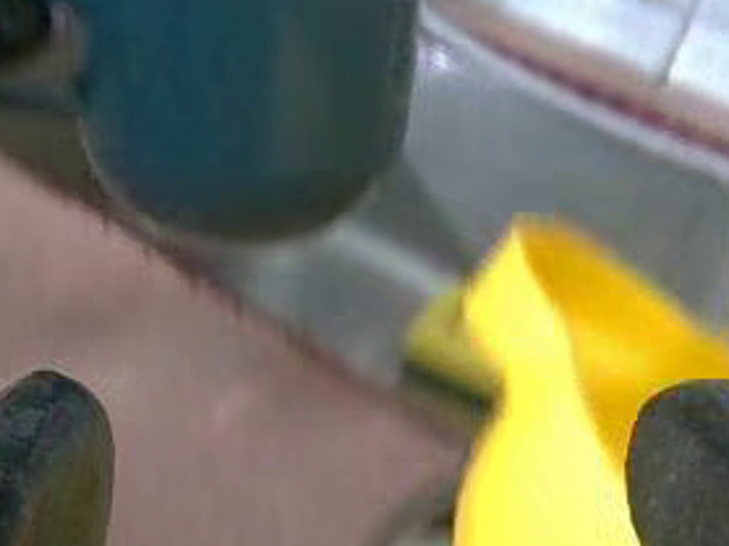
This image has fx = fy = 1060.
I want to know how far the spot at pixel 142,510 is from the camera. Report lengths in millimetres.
about 241 mm
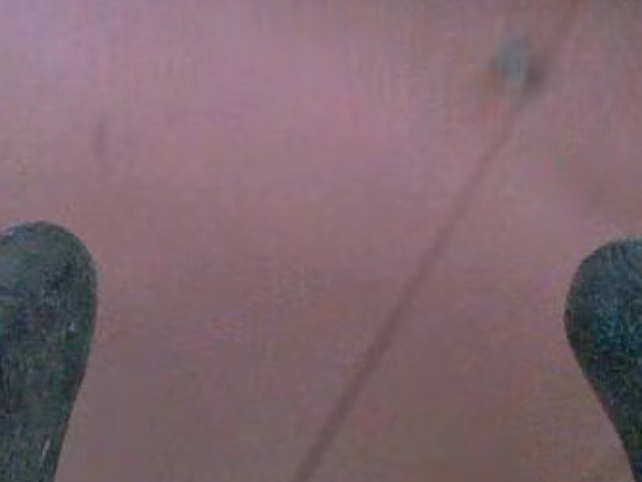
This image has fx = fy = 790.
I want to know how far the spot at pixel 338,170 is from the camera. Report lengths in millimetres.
about 438 mm
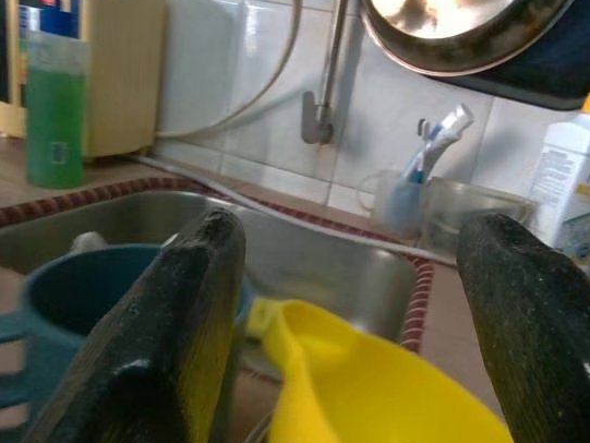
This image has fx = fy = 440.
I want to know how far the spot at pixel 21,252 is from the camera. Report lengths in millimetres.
about 453 mm
